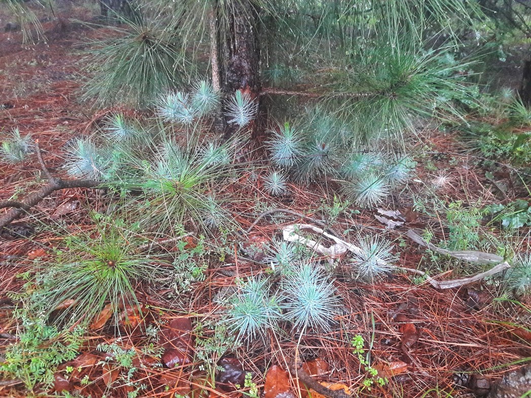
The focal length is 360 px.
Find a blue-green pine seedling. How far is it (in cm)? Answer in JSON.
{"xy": [309, 297], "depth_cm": 80.1}
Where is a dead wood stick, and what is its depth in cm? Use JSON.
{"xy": [42, 161], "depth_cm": 107.4}
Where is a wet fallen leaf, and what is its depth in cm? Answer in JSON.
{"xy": [177, 342], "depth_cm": 79.7}
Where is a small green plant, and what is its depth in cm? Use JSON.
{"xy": [366, 364], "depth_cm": 78.2}
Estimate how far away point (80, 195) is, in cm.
116.7
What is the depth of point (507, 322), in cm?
87.9
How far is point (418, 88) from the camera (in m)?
0.953
